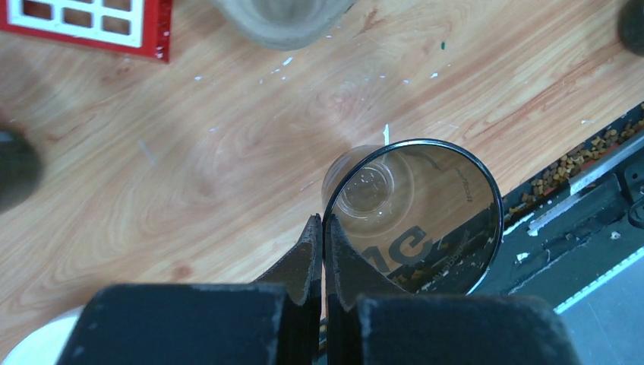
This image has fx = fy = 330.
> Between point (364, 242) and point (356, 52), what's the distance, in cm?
15.8
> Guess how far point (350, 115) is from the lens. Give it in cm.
27.7
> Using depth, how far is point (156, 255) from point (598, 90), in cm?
43.3
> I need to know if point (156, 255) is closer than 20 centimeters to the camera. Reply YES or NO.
NO
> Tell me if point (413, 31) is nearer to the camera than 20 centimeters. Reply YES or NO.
NO
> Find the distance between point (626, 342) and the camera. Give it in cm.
38.8
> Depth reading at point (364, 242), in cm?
20.0
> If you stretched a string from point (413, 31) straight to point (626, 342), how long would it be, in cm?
44.0
